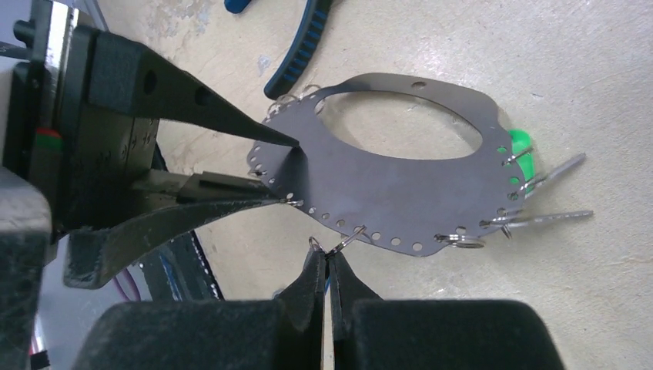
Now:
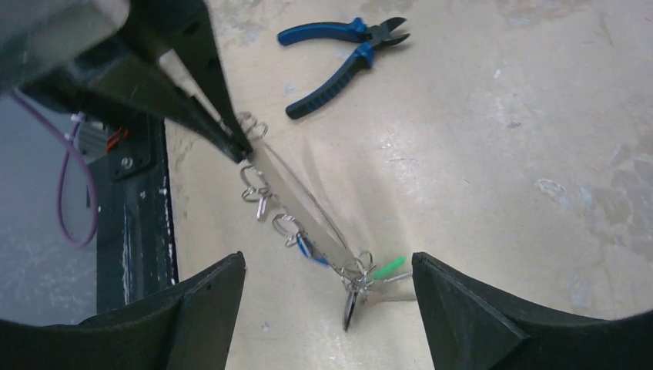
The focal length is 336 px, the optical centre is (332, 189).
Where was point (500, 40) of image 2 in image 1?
out of view
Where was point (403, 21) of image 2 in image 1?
out of view
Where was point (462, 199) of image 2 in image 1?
[536, 124]
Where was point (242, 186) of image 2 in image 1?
hidden
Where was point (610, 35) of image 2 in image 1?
out of view
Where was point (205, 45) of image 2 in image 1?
moved
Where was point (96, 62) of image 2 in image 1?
moved
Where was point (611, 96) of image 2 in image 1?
out of view
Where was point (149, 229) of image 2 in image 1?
[189, 273]
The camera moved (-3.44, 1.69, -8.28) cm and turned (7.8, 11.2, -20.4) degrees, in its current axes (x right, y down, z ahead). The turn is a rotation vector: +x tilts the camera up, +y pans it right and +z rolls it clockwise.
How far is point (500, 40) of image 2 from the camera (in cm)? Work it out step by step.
Same point in image 1: out of view, so can't triangulate
Depth by eye ≈ 31.2 cm
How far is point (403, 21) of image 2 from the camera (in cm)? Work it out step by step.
Same point in image 1: out of view, so can't triangulate
Depth by eye ≈ 33.9 cm
